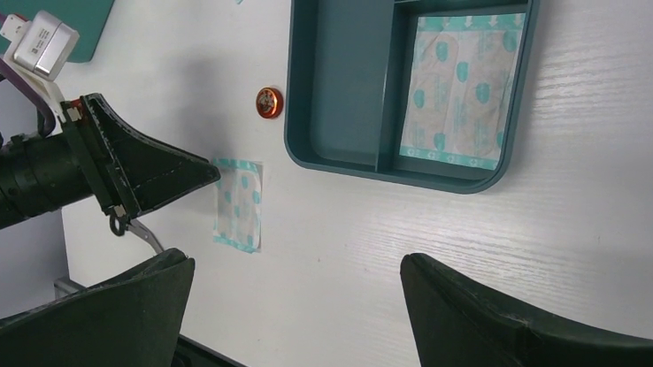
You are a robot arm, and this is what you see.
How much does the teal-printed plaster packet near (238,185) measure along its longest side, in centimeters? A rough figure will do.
9 cm.
